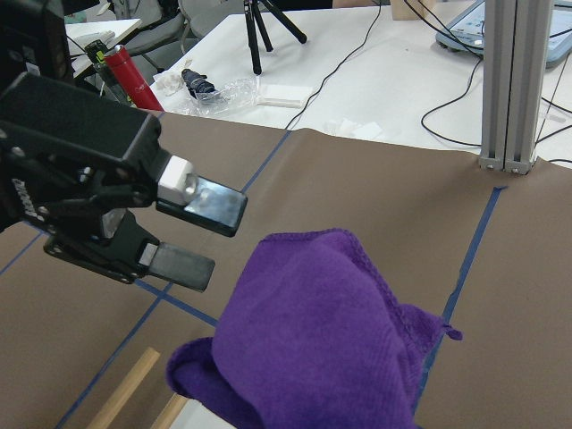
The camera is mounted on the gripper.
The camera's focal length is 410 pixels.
<question>Is the spot at column 365, row 270 nearer than 0.4 m to the camera or not?</question>
<answer>Yes</answer>
<question>Distance of the spot at column 248, row 241 from the lens, in metres?</question>
<answer>0.668 m</answer>
<question>How far does the spot at column 483, row 134 lie from the point of view of this shot, in metres?</question>
<answer>0.563 m</answer>
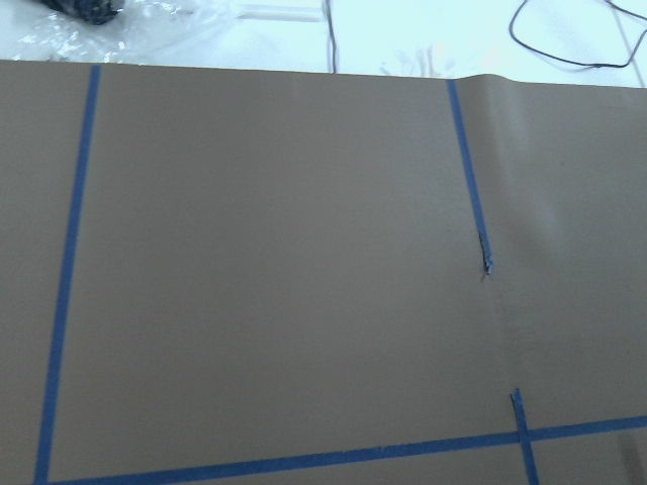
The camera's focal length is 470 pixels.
<question>Is the spot at column 71, row 210 nearer than 0.2 m to the camera or not?</question>
<answer>No</answer>
<question>Distance of the spot at column 52, row 95 from the lens, in metres?</question>
<answer>0.459 m</answer>
<question>How far does the spot at column 311, row 322 lie from the point of view of this shot, in metres?</question>
<answer>0.423 m</answer>
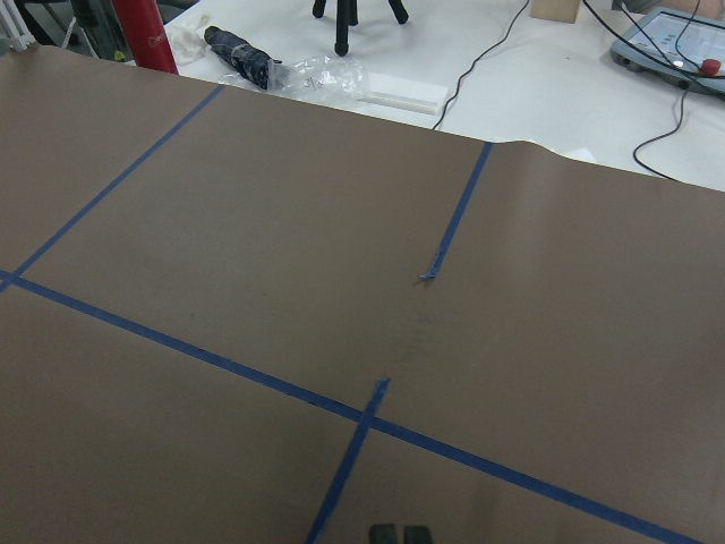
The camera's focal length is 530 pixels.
<question>Is the spot at column 374, row 274 nearer than 1.3 m to the camera or not?</question>
<answer>Yes</answer>
<question>Distance of the spot at column 364, row 459 from the lens, in metres?</question>
<answer>0.408 m</answer>
<question>How far does the spot at column 632, row 88 lie from the point of view of this shot, in metres?</question>
<answer>0.910 m</answer>
